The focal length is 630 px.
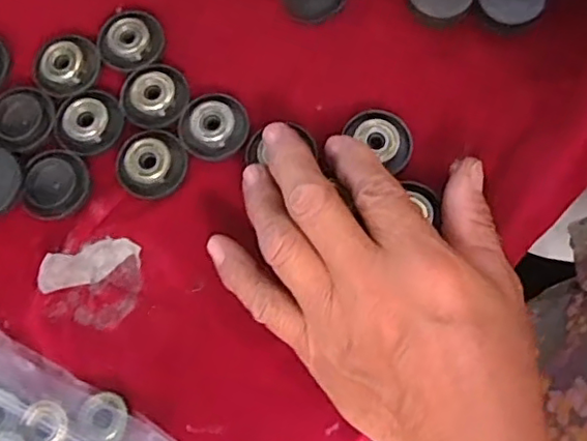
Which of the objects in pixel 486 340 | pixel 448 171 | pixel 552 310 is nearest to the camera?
pixel 486 340

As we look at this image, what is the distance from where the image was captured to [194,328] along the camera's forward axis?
29.1cm

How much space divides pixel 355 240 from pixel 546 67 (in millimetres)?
136

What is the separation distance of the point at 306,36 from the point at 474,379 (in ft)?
0.599

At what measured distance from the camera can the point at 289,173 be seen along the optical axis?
26.4cm

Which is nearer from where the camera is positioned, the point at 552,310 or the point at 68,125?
the point at 68,125

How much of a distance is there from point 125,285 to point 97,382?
0.142ft

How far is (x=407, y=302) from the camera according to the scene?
239 millimetres

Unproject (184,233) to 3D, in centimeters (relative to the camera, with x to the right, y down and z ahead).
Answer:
(-5.1, 0.5, 30.2)

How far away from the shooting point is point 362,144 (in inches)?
11.28

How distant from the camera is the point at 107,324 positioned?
0.296 meters

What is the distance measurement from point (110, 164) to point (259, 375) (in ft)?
0.404

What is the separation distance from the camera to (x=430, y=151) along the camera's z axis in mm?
295

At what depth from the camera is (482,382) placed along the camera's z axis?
0.782 ft

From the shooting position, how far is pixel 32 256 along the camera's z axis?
0.304 metres

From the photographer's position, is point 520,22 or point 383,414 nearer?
point 383,414

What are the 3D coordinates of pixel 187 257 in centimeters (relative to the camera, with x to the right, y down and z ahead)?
(-4.9, 1.6, 29.9)

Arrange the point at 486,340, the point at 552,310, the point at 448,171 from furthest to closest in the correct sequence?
the point at 552,310, the point at 448,171, the point at 486,340

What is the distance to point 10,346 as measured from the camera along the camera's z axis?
29.2 centimetres

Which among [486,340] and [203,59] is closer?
[486,340]

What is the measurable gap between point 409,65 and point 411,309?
0.129m

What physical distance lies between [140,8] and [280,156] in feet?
0.412

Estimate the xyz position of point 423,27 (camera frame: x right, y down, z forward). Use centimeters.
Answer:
(6.5, -9.7, 30.4)
